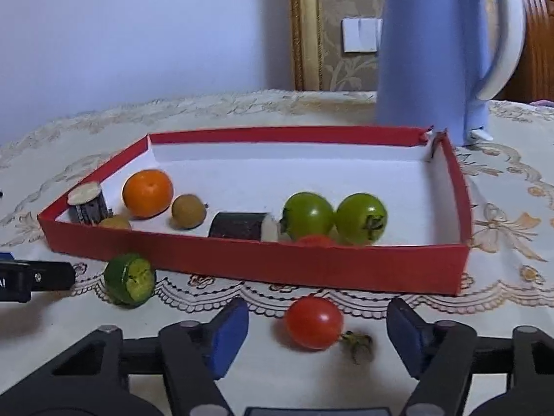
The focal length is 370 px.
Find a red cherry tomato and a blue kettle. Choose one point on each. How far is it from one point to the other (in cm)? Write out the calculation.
Red cherry tomato: pixel (315, 321), depth ≈ 16.4 cm
Blue kettle: pixel (440, 74), depth ≈ 36.6 cm
Gap in the image plane ≈ 24.5 cm
Depth gap = 36.6 - 16.4 = 20.2 cm
Straight-line distance = sqrt(gap in the image plane^2 + depth gap^2) = sqrt(24.5^2 + 20.2^2) = 31.8 cm
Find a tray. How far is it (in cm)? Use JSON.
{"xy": [252, 168], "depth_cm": 35.7}
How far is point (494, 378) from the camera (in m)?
0.14
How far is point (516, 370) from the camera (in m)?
0.07
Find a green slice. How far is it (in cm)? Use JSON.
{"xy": [128, 277], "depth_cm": 18.8}
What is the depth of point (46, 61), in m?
0.86
